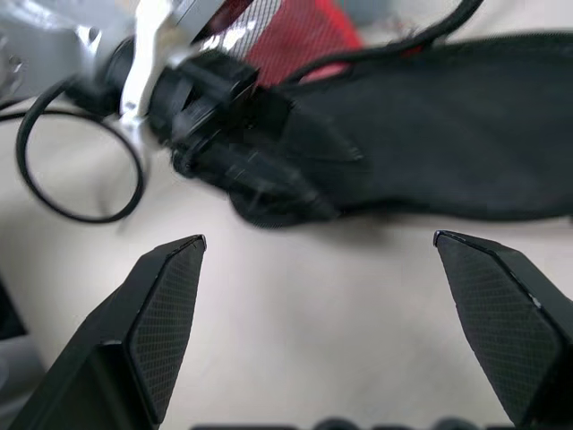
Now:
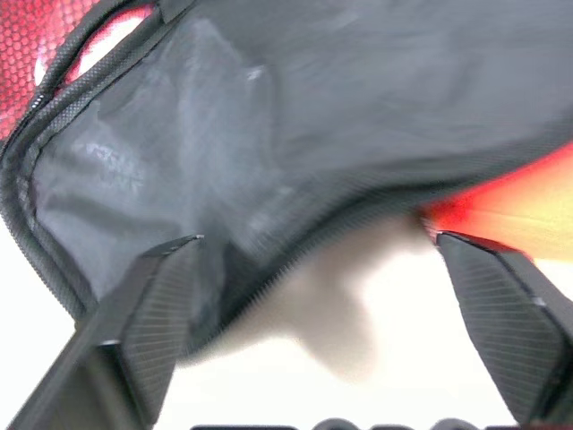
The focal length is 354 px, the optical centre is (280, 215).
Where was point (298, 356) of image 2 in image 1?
hidden
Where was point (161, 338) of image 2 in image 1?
on the gripper
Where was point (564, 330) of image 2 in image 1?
on the gripper
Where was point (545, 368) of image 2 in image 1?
on the gripper
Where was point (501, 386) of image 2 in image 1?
on the gripper
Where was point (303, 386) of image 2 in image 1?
hidden
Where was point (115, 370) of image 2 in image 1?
on the gripper
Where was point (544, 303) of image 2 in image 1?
on the gripper
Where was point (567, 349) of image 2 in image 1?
on the gripper
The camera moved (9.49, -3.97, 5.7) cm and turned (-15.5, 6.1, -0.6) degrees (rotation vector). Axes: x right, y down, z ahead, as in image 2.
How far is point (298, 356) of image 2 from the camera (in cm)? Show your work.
In image 1: hidden, so can't triangulate
Depth by eye ≈ 14.3 cm
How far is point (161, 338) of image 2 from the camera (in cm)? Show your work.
In image 1: it moves with the camera, so can't triangulate
Depth by eye ≈ 7.4 cm
